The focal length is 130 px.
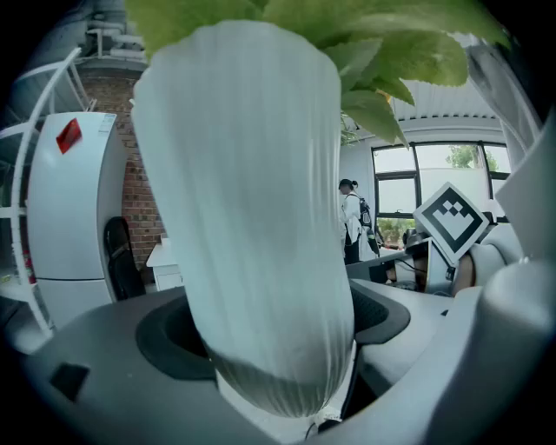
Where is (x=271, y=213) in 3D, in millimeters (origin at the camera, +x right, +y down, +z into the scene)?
(-3, -3, 57)

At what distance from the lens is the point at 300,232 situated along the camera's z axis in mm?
60

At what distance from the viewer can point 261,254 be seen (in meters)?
0.057

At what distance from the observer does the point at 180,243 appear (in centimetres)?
5.7

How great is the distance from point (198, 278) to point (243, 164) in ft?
0.193

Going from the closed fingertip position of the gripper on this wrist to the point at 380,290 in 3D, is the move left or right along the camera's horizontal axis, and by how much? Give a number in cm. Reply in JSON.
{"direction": "right", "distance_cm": 5.9}

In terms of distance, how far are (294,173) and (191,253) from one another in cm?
6.2

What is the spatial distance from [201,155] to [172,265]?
891 mm

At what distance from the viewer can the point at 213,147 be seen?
51 millimetres

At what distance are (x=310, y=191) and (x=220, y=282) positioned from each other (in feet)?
0.202

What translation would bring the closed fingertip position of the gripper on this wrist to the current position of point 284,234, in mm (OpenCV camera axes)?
(-5, -48, -52)

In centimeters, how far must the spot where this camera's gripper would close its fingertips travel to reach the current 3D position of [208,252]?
7.8

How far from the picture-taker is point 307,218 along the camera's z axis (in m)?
0.062

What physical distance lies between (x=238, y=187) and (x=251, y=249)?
28mm

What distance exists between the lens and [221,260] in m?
0.056

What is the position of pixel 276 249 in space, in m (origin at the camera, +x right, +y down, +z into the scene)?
(-0.001, 0.012, 0.058)

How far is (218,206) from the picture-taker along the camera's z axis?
2.16 inches

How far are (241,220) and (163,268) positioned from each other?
35.76 inches

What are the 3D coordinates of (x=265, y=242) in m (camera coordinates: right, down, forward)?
(-0.006, 0.009, 0.057)

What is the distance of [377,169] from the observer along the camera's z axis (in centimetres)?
245.1

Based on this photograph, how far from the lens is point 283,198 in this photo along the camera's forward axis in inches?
2.26
